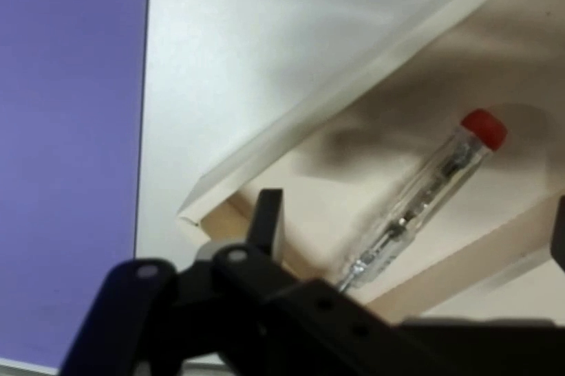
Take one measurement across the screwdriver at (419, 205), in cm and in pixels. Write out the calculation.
True size ≈ 1.6 cm
Opposite edges: (401, 188), (432, 217)
Size in pixels = √((432 − 401)² + (217 − 188)²) = 42 px
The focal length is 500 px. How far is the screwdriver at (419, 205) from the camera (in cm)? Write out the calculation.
Depth = focal length × true size ÷ size in pixels = 500 × 1.6 ÷ 42 = 19.0 cm
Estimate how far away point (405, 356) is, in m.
0.076
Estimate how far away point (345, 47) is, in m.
0.175
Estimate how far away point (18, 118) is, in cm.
19.2
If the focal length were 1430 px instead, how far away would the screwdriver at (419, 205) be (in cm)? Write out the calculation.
Depth = focal length × true size ÷ size in pixels = 1430 × 1.6 ÷ 42 = 54.5 cm
